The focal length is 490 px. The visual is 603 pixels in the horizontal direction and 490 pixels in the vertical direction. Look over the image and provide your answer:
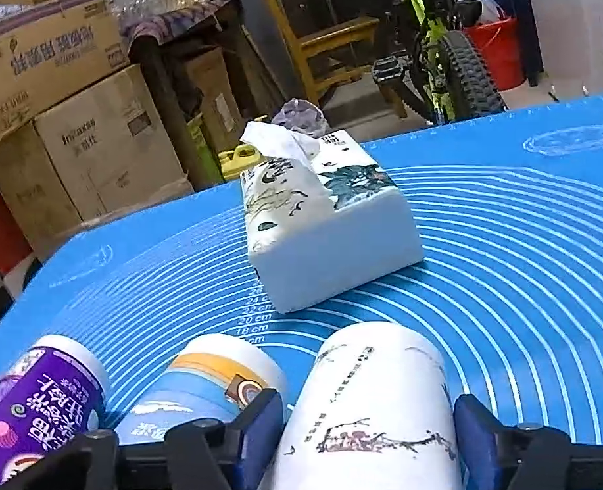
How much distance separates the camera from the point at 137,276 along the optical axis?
1.323ft

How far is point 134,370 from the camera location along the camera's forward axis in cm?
28.7

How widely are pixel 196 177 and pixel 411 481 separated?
1.326 m

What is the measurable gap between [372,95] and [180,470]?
242.3cm

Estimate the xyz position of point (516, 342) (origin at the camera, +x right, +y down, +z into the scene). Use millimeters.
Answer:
(93, 42, 196)

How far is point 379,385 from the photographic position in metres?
0.128

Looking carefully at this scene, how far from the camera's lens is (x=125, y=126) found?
3.602 ft

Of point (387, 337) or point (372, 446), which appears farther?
point (387, 337)

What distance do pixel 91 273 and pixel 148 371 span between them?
214 mm

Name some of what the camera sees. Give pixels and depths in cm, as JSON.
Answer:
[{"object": "white cup", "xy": [371, 421], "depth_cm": 11.2}, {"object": "tissue box", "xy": [331, 224], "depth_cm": 25.2}, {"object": "blue-yellow bottle", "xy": [206, 389], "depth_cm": 16.0}, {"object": "purple bottle", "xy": [16, 421], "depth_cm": 18.1}]

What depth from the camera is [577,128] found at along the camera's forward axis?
1.160 feet

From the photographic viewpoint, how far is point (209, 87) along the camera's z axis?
5.048ft

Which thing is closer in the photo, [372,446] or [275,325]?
[372,446]

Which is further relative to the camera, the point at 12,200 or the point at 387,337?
the point at 12,200

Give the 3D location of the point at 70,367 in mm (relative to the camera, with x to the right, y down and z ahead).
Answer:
(-120, 59, 226)

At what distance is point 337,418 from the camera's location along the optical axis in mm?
116

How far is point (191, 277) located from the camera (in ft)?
1.194

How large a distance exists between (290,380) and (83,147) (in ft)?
3.014
